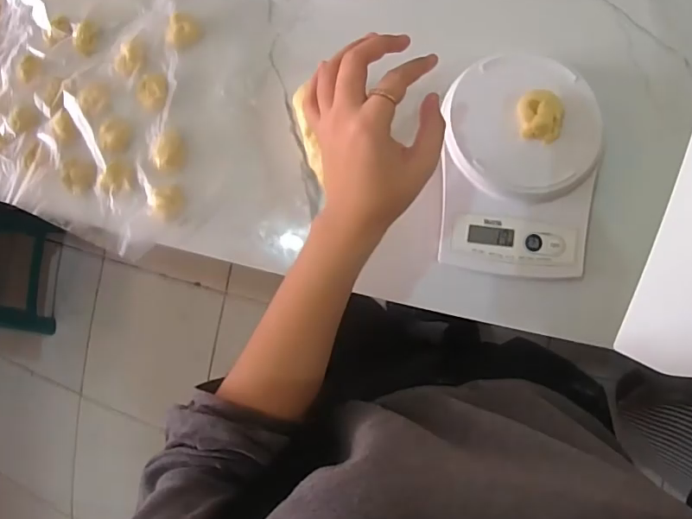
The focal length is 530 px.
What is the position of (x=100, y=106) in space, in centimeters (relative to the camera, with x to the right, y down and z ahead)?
(-24.9, -15.0, 47.6)

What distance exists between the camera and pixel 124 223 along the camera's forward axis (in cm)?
45.6

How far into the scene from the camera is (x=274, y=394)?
328 millimetres

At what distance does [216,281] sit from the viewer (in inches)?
51.18

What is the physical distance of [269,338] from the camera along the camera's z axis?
341 millimetres

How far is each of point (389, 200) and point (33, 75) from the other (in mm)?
446

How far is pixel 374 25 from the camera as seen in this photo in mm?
465

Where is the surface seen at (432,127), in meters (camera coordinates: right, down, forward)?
(0.056, -0.088, 0.343)

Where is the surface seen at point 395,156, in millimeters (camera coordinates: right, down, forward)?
(30, -64, 325)

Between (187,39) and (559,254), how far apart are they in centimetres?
39.9

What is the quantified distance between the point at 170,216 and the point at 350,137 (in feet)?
0.669

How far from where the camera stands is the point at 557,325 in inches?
15.90

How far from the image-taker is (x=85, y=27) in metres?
0.492

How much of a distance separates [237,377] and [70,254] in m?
1.245

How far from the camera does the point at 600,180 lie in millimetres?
422

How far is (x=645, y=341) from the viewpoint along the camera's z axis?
29.9 centimetres
